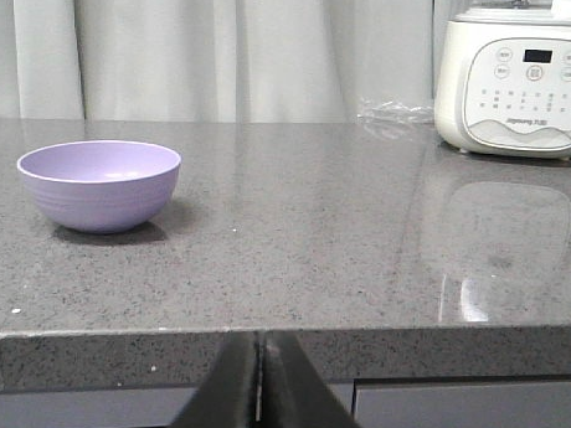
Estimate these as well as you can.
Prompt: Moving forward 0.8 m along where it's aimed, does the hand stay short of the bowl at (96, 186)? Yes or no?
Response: No

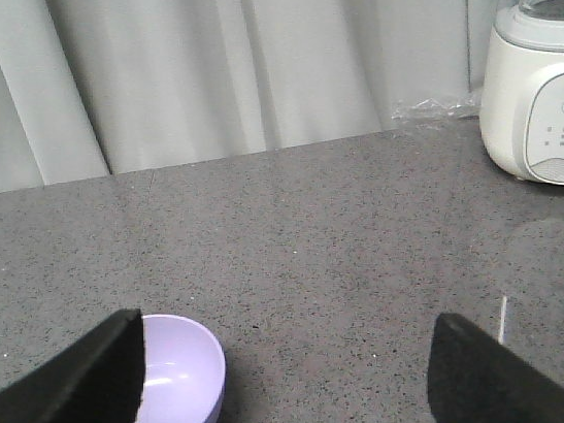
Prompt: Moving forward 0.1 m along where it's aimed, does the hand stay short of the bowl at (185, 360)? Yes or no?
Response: Yes

